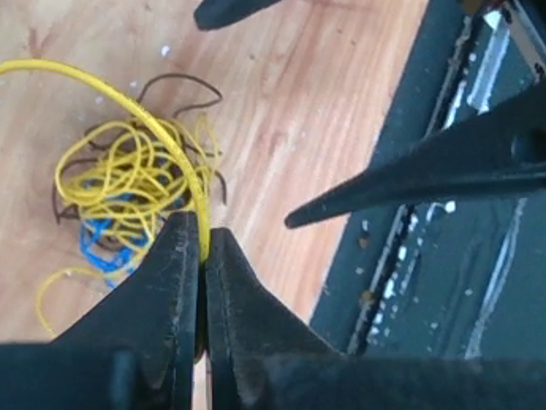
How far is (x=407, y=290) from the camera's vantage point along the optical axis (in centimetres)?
42.9

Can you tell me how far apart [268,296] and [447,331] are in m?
0.356

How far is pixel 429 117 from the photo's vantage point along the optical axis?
0.436 m

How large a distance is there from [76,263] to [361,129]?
0.183m

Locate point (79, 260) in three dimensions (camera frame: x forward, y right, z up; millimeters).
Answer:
(369, -106, -30)

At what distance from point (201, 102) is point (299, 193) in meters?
0.079

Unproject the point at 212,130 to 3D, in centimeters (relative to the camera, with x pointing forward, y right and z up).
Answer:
(38.8, -3.5, 4.3)

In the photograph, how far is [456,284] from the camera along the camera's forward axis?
436mm

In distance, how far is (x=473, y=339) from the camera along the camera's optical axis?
437 mm

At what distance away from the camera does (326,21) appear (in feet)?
1.329

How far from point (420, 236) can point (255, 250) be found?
0.104 m

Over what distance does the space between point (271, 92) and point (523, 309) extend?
0.208m

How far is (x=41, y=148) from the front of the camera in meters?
0.360

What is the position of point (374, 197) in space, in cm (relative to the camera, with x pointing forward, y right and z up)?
(18.7, 2.6, 0.2)

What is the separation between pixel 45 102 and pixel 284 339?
1.019 ft

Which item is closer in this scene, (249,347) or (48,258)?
(249,347)

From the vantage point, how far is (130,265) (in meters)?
0.358

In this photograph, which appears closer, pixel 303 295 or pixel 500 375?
pixel 500 375

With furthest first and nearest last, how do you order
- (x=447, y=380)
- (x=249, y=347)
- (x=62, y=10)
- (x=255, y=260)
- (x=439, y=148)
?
(x=255, y=260) → (x=62, y=10) → (x=439, y=148) → (x=249, y=347) → (x=447, y=380)

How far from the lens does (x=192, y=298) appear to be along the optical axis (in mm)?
100

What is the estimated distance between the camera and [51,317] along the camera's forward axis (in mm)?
366

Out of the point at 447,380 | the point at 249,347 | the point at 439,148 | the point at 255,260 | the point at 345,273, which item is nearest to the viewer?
the point at 447,380

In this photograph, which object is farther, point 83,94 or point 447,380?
point 83,94
